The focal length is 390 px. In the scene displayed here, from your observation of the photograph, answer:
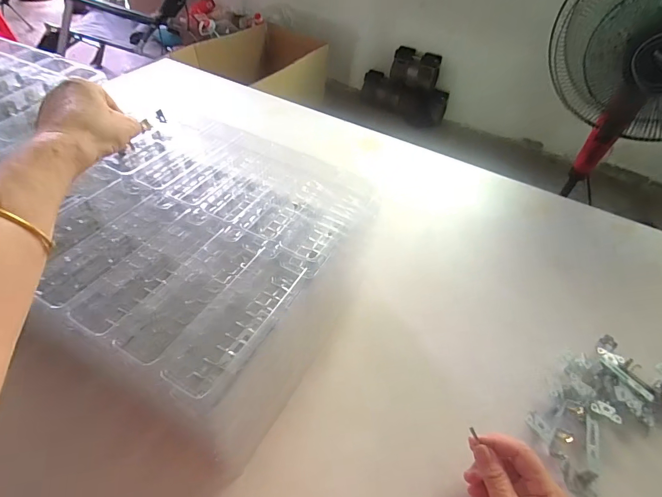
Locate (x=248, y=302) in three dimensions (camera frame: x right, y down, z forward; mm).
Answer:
(-83, 54, 389)

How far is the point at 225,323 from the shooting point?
37.2 centimetres

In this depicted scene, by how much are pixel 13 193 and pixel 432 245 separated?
0.58m

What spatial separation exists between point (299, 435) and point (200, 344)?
0.19 m

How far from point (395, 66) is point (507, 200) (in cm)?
204.2

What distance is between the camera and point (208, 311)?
37.9 cm

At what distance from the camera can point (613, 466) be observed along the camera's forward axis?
0.45 m

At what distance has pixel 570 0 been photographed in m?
0.83

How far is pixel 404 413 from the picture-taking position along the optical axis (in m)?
0.49

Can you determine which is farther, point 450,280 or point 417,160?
point 417,160

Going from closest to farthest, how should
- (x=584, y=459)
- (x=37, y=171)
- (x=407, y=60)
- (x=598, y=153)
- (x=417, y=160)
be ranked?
(x=37, y=171) → (x=584, y=459) → (x=417, y=160) → (x=598, y=153) → (x=407, y=60)

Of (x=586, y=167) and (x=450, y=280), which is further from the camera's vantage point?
(x=586, y=167)

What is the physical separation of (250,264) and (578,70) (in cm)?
93.4

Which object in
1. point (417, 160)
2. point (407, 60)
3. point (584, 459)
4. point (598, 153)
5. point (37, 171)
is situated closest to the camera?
point (37, 171)

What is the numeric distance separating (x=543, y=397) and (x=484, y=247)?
11.17 inches

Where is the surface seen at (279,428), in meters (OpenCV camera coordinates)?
(-0.061, 0.216, 0.462)

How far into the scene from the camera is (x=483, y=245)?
71.6 cm

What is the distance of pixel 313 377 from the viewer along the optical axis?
504 millimetres

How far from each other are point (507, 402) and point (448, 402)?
7.7 centimetres

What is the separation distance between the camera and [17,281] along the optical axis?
0.27 meters

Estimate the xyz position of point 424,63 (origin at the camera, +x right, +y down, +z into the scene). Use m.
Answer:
(0.591, -1.166, 2.428)

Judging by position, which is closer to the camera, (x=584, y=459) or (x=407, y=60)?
(x=584, y=459)

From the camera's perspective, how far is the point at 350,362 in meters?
0.53
